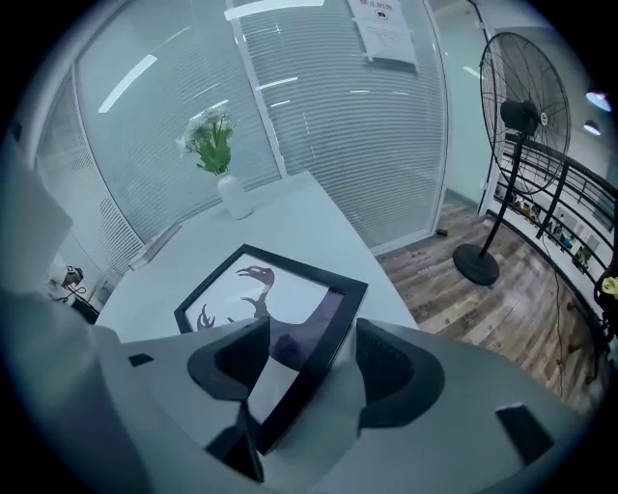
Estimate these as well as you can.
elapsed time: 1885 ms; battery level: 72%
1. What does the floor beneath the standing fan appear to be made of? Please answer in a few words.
Wood or wood-look planks.
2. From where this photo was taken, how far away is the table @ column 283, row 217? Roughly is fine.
321 millimetres
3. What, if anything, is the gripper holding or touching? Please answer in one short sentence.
The gripper appears to be at the edge of a black picture frame.
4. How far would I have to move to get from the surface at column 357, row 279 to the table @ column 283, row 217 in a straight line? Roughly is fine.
222 millimetres
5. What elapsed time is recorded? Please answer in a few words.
1885 ms
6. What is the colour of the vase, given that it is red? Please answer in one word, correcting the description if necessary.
White
